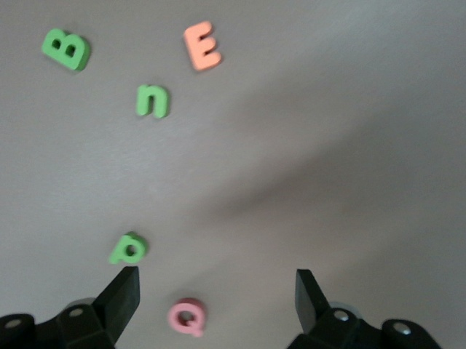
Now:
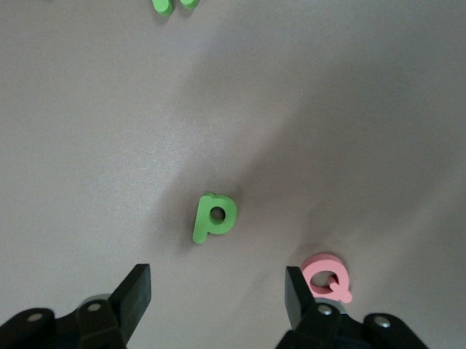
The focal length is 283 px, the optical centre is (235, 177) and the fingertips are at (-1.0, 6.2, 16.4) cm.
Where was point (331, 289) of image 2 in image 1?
[190, 324]
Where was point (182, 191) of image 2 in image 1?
[113, 225]
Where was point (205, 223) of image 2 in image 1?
[119, 252]
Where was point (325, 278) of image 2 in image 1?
[188, 316]
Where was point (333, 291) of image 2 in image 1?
[190, 326]
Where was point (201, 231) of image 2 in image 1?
[115, 256]
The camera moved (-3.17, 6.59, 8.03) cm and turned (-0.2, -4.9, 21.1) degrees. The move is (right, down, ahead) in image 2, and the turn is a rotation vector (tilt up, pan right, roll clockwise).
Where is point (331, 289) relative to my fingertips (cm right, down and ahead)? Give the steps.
In image 1: (190, 324)
Lens distortion: small
Without the rotation = (190, 324) rotated by (0.2, 4.9, -21.1) degrees = (269, 324)
Shift in x = 269 - 331 = -62 px
Pixels from centre = 269 - 235 = 34 px
Depth = (focal length * move right - pixels from centre * move ahead) / shift = (283 * (-3.17) - 34 * 8.03) / (-62) = (-897.11 - 273.02) / (-62) = -1170.13 / (-62) = 18.9 cm
Right of the camera = (x - centre x) * depth / focal length = (331 - 235) * 18.9 / 283 = 6.4 cm
Down from the camera = (y - centre y) * depth / focal length = (289 - 177) * 18.9 / 283 = 7.5 cm
From the fingertips = (right, down, depth) - fingertips = (6.4, 7.5, 18.9) - (-1.0, 6.2, 16.4) = (7.4, 1.3, 2.5) cm
Between the fingers? no
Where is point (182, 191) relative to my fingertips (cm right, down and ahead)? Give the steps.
In image 1: (113, 225)
Lens distortion: small
Without the rotation = (113, 225) rotated by (0.2, 4.9, -21.1) degrees = (164, 258)
Shift in y = 258 - 191 = 67 px
Pixels from centre = 258 - 177 = 81 px
Depth = (focal length * move down - pixels from centre * move ahead) / shift = (283 * 6.59 - 81 * 8.03) / 67 = (1864.97 - 650.43) / 67 = 1214.54 / 67 = 18.1 cm
Right of the camera = (x - centre x) * depth / focal length = (182 - 235) * 18.1 / 283 = -3.4 cm
Down from the camera = (y - centre y) * depth / focal length = (191 - 177) * 18.1 / 283 = 0.9 cm
From the fingertips = (right, down, depth) - fingertips = (-3.4, 0.9, 18.1) - (-1.0, 6.2, 16.4) = (-2.4, -5.3, 1.7) cm
Between the fingers? no
